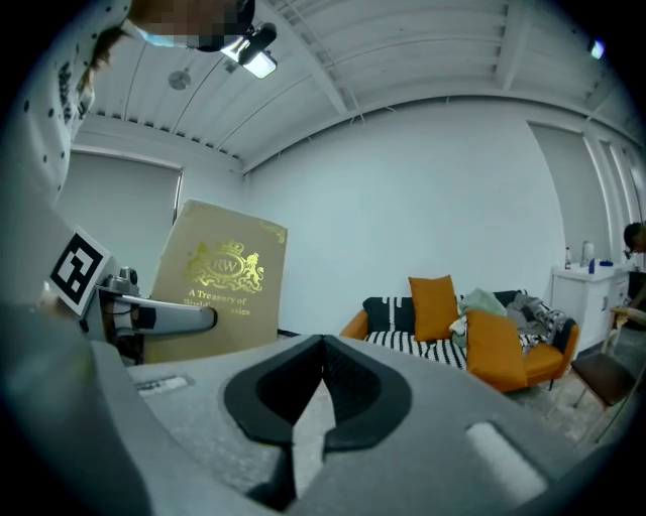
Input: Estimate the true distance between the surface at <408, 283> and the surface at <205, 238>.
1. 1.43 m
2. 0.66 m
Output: 1. 1.43 m
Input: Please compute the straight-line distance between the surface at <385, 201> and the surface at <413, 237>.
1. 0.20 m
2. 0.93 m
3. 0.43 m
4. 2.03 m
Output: 3. 0.43 m
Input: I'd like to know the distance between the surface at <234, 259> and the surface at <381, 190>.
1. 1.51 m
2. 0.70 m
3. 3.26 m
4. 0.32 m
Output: 1. 1.51 m
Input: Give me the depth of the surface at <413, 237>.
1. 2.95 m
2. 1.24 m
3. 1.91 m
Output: 2. 1.24 m
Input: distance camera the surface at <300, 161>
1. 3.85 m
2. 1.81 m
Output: 2. 1.81 m
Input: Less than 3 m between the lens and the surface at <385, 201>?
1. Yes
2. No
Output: 1. Yes
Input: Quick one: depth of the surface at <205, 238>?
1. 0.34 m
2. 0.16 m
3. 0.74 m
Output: 2. 0.16 m
